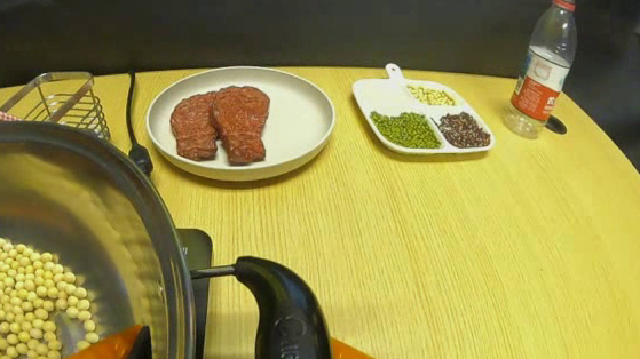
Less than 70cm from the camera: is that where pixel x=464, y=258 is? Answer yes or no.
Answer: yes
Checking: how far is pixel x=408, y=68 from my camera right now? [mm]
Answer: It's about 560mm away.
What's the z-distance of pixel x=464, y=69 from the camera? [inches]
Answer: Its depth is about 22.4in.
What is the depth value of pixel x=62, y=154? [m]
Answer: I'd estimate 0.146m.
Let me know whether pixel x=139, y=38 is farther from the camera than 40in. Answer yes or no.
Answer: no
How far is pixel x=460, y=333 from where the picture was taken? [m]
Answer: It's about 0.264m away.
